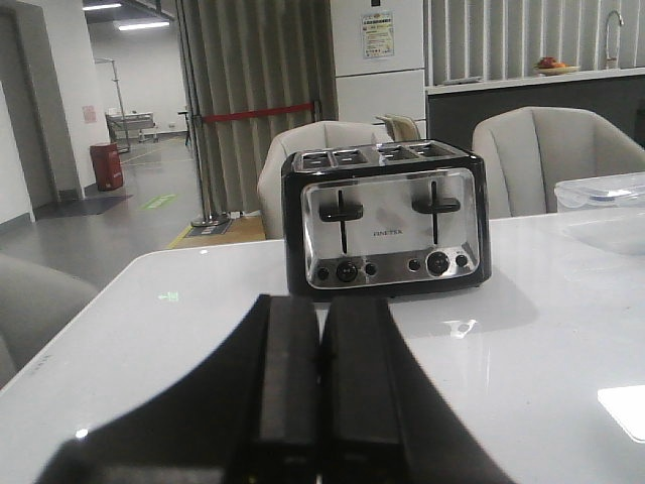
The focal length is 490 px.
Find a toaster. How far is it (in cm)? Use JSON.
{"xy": [386, 219], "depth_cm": 59.2}
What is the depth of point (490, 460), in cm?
6.8
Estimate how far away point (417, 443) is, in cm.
7.1
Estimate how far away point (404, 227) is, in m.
0.596
